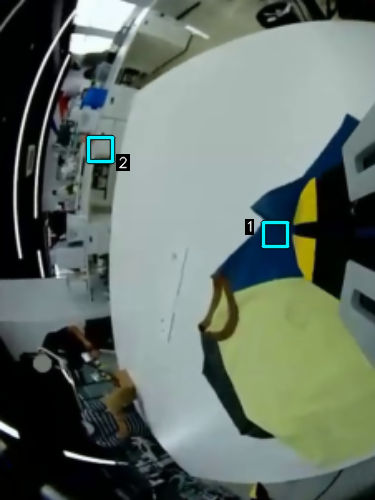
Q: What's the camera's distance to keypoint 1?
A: 0.21 metres
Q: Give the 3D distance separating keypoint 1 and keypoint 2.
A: 2.10 metres
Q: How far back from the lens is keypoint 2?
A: 1.73 metres
